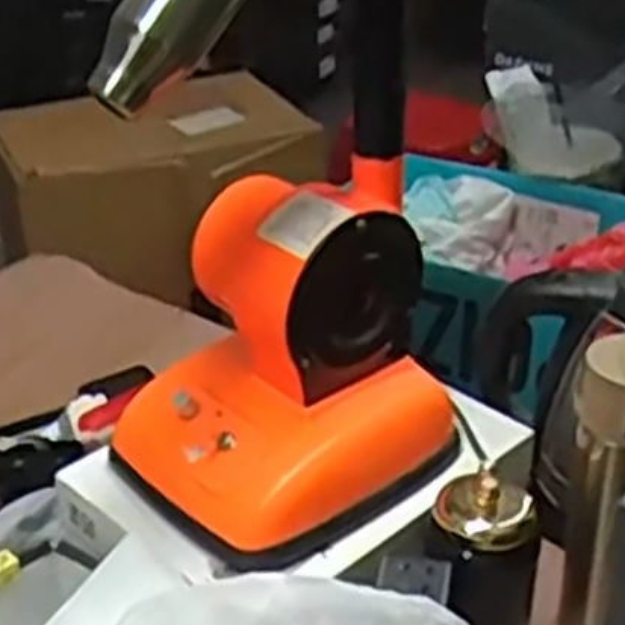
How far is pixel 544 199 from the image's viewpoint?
3.870 feet

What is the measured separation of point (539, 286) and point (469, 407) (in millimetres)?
108

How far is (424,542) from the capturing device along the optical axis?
78.4 cm

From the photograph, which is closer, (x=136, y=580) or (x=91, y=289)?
(x=136, y=580)

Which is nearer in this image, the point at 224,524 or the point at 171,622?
the point at 171,622

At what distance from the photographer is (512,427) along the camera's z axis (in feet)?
2.896

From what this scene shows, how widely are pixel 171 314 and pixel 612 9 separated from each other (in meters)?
0.542

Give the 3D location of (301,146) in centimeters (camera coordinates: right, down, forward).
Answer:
(-1.7, -24.8, 171.1)

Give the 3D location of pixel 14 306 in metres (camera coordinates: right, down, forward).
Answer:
(-0.323, -0.007, 1.231)

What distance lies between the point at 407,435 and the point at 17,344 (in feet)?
1.741

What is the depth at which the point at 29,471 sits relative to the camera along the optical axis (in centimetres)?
91.0

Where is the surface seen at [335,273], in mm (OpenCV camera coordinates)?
(15, -26, 768)

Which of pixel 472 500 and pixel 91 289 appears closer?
pixel 472 500

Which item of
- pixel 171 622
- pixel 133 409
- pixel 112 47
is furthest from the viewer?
pixel 133 409

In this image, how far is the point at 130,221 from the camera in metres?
1.613

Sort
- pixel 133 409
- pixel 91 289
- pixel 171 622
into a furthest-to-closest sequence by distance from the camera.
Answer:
pixel 91 289, pixel 133 409, pixel 171 622

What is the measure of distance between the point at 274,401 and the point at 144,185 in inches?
34.87

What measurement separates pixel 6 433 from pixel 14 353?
0.800ft

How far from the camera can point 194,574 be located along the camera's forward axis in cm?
77.0

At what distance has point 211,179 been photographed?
5.370ft

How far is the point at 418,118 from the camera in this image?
2.036 m

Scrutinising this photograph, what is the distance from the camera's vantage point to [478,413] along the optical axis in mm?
892

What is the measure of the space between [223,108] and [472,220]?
30.62 inches
